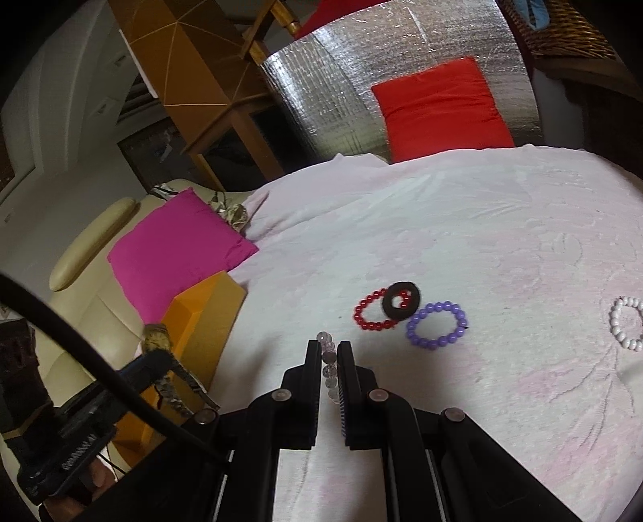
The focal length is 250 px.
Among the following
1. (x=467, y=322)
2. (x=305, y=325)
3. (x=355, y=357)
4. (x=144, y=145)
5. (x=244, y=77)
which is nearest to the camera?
(x=467, y=322)

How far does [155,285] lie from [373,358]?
590 mm

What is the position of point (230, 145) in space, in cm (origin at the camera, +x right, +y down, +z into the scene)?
(-41.5, -60.0, 90.1)

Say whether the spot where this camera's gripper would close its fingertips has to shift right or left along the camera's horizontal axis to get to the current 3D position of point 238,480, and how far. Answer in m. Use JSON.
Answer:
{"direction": "left", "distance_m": 0.023}

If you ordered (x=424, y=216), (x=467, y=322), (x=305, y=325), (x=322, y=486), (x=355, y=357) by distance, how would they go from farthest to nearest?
(x=424, y=216) → (x=305, y=325) → (x=355, y=357) → (x=467, y=322) → (x=322, y=486)

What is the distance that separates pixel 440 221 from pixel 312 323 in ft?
0.784

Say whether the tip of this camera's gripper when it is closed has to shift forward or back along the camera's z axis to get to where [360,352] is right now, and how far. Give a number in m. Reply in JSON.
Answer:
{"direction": "forward", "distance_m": 0.115}

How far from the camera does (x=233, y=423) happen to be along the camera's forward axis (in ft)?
0.232

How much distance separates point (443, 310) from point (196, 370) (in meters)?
0.328

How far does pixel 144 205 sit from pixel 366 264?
102.9 cm

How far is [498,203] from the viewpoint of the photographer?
298mm

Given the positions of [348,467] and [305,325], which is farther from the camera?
[305,325]

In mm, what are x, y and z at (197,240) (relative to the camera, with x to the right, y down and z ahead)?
(-351, -117, 607)

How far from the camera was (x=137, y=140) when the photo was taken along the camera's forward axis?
305.8 centimetres

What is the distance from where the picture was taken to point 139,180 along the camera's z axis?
3.316 m

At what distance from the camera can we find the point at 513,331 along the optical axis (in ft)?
0.557

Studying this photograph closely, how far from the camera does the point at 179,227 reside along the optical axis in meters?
0.614

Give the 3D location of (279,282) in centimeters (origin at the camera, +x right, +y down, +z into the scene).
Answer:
(-8.1, -0.1, 43.0)

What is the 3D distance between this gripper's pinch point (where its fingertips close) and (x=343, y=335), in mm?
147

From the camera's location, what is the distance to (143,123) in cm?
304.1

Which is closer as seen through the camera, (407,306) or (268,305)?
(407,306)

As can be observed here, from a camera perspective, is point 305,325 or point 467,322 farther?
point 305,325

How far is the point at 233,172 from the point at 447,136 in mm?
917

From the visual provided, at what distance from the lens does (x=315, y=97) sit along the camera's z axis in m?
0.816

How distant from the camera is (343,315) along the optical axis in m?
0.297

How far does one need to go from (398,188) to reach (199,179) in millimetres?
1053

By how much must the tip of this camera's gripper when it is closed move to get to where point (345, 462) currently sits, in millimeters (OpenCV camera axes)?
(15, 112, 36)
